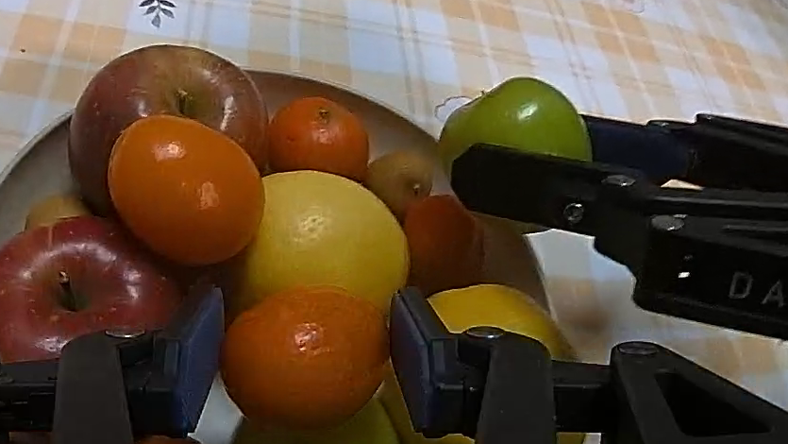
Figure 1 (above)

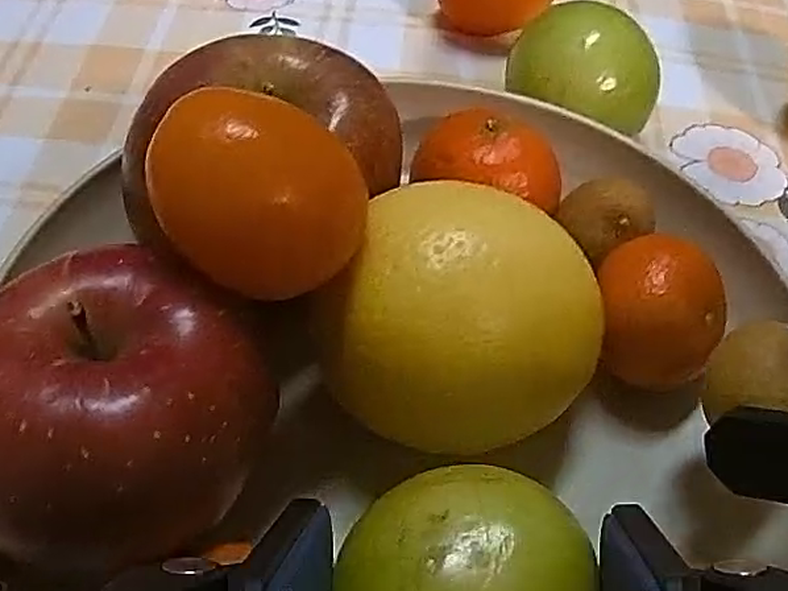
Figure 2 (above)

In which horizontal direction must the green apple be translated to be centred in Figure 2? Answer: Left.
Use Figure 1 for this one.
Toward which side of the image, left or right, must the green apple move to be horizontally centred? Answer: Left.
